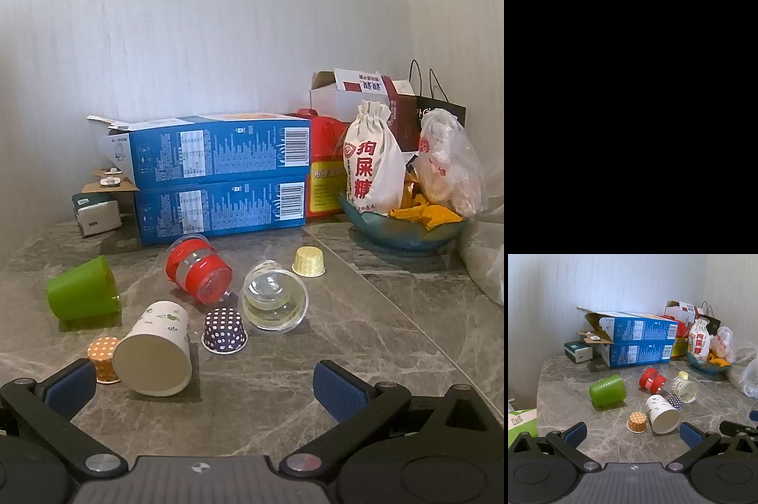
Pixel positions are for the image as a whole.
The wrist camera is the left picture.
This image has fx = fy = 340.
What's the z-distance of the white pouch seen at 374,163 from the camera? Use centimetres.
46.9 centimetres

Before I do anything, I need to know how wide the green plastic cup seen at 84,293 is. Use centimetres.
6.5 centimetres

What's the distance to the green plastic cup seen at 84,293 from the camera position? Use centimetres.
39.5 centimetres

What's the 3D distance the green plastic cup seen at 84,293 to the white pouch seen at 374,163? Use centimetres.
46.4 centimetres

